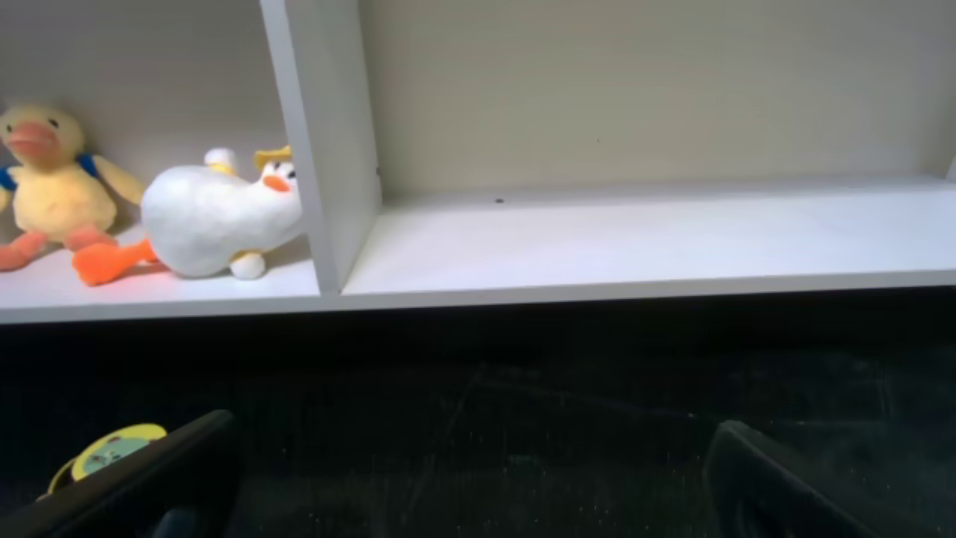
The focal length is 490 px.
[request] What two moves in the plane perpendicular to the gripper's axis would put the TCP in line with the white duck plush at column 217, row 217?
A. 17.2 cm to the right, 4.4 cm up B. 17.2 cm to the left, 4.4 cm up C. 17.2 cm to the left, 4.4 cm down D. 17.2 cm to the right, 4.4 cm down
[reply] C
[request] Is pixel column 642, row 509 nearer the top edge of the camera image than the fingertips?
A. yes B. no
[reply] B
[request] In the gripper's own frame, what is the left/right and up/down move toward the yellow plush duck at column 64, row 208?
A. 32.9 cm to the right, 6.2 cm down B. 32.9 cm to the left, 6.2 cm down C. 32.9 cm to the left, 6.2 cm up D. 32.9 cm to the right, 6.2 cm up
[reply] B
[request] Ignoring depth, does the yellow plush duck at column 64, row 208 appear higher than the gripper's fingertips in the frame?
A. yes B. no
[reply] A
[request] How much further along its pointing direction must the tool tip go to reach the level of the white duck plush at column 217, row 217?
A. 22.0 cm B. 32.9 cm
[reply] A
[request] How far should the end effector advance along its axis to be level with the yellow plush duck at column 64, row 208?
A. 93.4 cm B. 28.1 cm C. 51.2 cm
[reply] B
